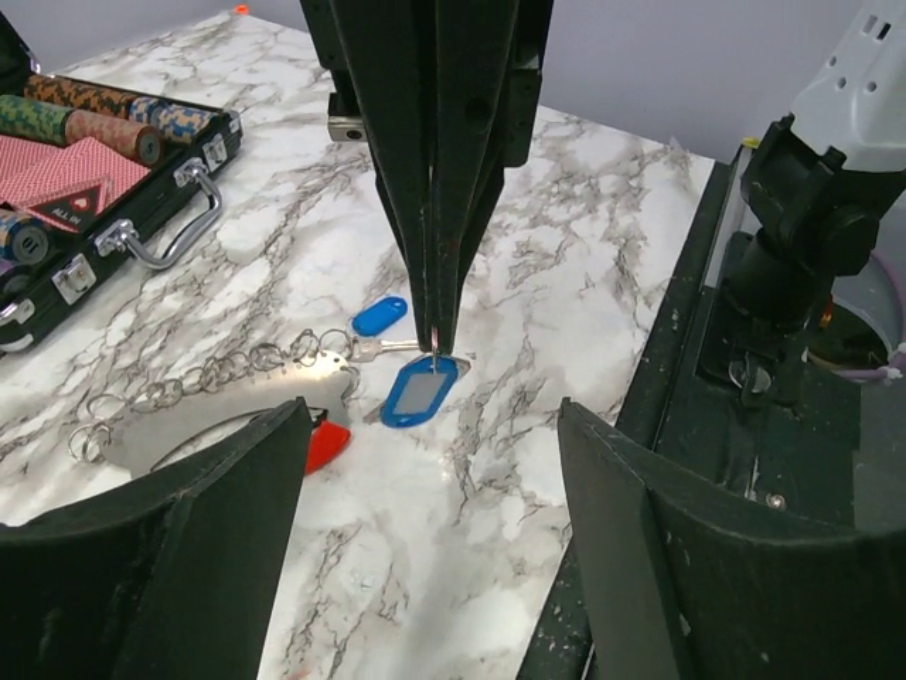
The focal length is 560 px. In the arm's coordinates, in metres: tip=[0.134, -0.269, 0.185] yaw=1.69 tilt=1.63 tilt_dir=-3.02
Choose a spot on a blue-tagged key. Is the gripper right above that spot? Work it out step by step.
Blue-tagged key: at (388, 310)
Spot straight below the gripper: (414, 624)
Error right in the image ≈ -0.031 m
Error up in the image ≈ 0.216 m
Image right, in the arm's axes = (cos(yaw), sin(yaw)) = (cos(1.69), sin(1.69)) = (-0.119, 0.993)
Image up, in the arm's axes = (-sin(yaw), cos(yaw)) = (-0.993, -0.119)
Move = error right × image right + error up × image up = -0.031 × (-0.119, 0.993) + 0.216 × (-0.993, -0.119) = (-0.211, -0.056) m
New position = tip + move = (0.134, -0.269) + (-0.211, -0.056) = (-0.077, -0.325) m
Distance to move = √((-0.211)² + (-0.056)²) = 0.218 m
Lined up (within 0.02 m)? 0.218 ≥ 0.02, so no
